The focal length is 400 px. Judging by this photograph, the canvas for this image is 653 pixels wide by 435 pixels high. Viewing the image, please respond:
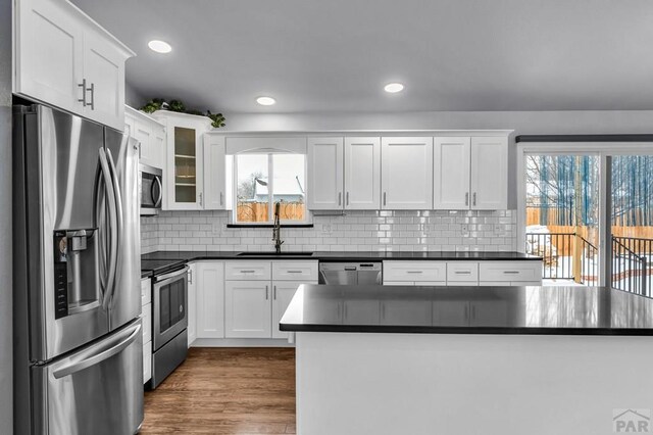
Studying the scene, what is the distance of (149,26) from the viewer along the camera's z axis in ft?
10.4

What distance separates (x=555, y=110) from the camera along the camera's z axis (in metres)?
4.38

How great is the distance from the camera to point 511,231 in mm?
4430

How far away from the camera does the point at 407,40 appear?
129 inches

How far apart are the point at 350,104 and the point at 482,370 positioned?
3.31 metres

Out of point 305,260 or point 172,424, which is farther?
point 305,260

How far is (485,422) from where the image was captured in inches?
61.3

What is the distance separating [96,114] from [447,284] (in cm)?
313

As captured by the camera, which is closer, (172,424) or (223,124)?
(172,424)

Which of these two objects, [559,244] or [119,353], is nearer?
[119,353]

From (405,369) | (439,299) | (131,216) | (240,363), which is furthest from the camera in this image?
(240,363)

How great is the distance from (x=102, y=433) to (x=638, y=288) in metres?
5.02

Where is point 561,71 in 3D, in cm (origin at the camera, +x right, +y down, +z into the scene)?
(212, -131, 365)

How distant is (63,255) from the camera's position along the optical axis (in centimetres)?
176

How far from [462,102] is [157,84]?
3105 millimetres

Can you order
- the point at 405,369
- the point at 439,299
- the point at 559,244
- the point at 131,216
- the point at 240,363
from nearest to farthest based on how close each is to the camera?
1. the point at 405,369
2. the point at 439,299
3. the point at 131,216
4. the point at 240,363
5. the point at 559,244

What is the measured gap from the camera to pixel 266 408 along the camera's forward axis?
2.70 metres

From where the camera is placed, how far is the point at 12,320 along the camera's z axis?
1.65 meters

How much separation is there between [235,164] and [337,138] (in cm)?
113

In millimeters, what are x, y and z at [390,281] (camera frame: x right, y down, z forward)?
(612, 612, 3877)

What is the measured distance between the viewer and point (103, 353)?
1.97 m

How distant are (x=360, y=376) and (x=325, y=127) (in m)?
3.35

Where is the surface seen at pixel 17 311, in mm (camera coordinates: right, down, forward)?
(-1261, 386, 1650)
